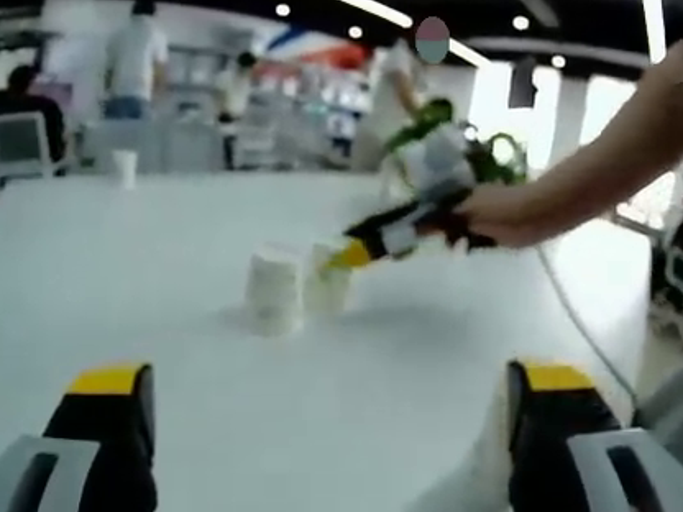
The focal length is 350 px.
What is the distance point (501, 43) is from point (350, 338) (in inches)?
205.92

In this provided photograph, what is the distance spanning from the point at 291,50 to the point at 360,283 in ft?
18.243

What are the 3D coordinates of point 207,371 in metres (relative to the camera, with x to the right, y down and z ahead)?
(-0.120, 0.109, 0.292)

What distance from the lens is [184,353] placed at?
305 millimetres

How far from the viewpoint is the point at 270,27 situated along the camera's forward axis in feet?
14.854

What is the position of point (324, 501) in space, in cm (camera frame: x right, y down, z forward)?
(-0.9, 16.8, 19.6)

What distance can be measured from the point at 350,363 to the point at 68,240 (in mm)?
481

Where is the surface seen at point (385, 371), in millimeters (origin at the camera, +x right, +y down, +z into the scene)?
(44, 117, 339)

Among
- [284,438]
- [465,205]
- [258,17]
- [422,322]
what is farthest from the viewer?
[258,17]

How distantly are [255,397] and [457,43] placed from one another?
5.995 metres

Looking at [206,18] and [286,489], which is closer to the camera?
[286,489]

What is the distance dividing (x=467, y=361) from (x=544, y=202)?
19.1 centimetres

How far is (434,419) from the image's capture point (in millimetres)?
283

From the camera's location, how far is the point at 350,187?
1.149m

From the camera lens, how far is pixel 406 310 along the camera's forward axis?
45.9 centimetres

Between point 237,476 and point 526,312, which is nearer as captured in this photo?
point 237,476

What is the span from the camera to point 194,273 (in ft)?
1.487

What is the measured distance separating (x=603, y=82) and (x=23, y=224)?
19.743 feet

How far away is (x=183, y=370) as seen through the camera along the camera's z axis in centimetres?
28.5

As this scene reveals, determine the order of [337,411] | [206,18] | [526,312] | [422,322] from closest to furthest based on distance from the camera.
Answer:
[337,411] < [422,322] < [526,312] < [206,18]

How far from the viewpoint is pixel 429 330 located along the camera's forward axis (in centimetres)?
42.1

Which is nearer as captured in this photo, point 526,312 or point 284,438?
point 284,438

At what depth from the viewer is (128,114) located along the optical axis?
1838mm
